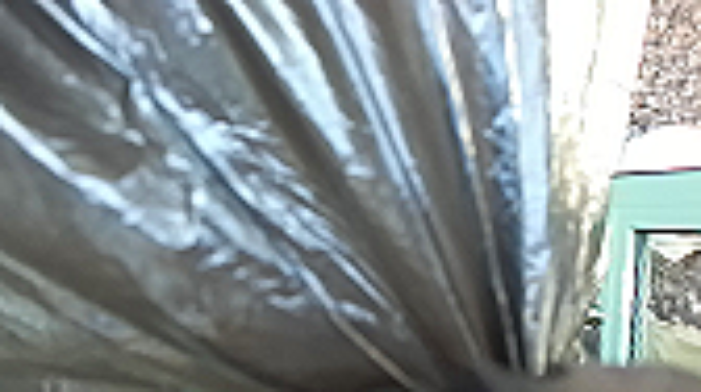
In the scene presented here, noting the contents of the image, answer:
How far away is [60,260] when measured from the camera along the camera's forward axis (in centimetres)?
10.6

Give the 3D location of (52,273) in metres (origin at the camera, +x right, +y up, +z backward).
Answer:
(-0.084, -0.022, -0.106)

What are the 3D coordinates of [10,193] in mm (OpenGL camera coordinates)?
(-90, 1, -100)

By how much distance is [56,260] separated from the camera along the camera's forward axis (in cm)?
10.5

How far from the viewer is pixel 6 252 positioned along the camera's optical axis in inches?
3.88

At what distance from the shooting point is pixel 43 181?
10.2cm

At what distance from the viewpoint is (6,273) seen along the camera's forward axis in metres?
0.10

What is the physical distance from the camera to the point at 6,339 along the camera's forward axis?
0.334ft

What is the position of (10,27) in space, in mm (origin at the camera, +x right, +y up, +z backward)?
(-89, 45, -99)

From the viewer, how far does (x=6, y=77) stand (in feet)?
0.32

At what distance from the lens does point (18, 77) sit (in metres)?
0.10

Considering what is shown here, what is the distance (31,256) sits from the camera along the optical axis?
0.10 meters
